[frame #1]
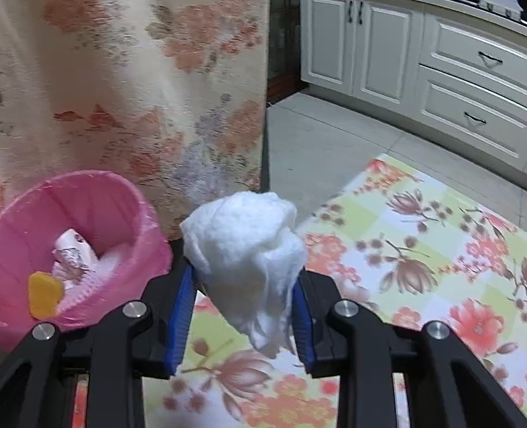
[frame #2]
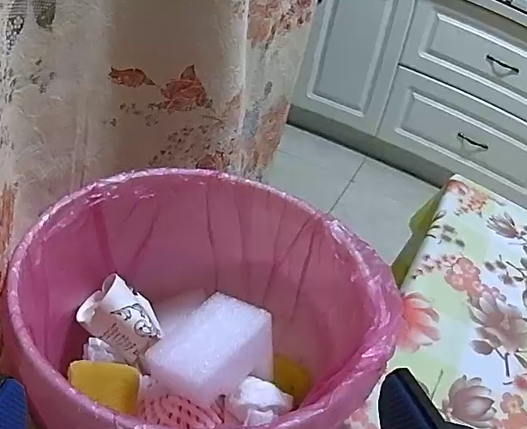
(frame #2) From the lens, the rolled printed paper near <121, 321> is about 14.0 inches away.
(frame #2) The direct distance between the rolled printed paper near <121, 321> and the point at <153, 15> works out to 9.4 inches.
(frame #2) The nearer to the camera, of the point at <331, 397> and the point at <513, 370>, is the point at <331, 397>.
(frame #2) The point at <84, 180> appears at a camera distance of 14.7 inches.
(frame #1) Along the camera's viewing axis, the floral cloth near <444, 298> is 11.7 inches out.
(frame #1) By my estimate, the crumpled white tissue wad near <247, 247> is 3.9 inches from the camera.
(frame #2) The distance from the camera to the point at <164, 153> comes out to 16.8 inches.
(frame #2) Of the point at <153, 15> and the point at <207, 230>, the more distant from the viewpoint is the point at <207, 230>.
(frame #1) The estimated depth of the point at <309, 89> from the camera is 79.3 inches.
